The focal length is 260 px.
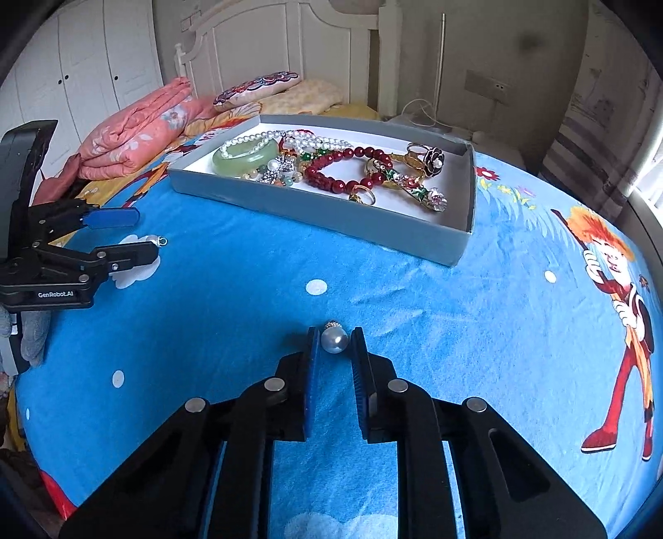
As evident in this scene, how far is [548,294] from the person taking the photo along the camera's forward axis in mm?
141

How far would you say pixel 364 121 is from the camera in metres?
0.264

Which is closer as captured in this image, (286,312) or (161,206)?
(286,312)

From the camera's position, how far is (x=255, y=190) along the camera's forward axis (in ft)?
0.597

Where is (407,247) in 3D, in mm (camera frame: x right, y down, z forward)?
(48, -18, 162)

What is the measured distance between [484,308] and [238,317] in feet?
0.491

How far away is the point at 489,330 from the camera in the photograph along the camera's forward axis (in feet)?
0.423

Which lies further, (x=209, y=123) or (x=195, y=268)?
(x=209, y=123)

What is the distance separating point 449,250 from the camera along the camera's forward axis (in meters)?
0.147

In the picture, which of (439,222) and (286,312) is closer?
(286,312)

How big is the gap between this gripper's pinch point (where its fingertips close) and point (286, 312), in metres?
0.034

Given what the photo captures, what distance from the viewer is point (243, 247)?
0.582 feet

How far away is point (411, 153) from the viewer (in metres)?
0.223

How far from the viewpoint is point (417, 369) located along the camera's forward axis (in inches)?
4.68

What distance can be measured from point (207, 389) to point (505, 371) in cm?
16.3

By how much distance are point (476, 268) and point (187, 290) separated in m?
0.200

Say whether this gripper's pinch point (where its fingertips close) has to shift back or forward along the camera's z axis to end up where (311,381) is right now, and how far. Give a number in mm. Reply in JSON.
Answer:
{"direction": "back", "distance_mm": 45}

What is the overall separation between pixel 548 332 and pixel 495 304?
0.047m

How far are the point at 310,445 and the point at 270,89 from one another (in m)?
1.026

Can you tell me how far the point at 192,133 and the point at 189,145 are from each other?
0.727 metres

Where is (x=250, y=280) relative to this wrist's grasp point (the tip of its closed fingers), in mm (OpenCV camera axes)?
(-54, -32, 29)

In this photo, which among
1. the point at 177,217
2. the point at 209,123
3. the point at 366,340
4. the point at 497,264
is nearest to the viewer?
the point at 366,340

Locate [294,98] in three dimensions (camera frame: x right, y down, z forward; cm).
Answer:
(-14.0, -63.4, 75.8)

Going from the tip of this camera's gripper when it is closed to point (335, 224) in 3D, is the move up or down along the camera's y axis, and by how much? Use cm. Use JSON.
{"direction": "up", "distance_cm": 7.1}

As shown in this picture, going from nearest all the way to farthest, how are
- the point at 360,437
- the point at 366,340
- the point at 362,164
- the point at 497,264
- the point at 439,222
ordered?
the point at 360,437 → the point at 366,340 → the point at 497,264 → the point at 439,222 → the point at 362,164

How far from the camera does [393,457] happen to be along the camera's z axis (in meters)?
0.092

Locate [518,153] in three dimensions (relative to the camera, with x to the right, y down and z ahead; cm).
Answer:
(66.4, -43.3, 66.4)
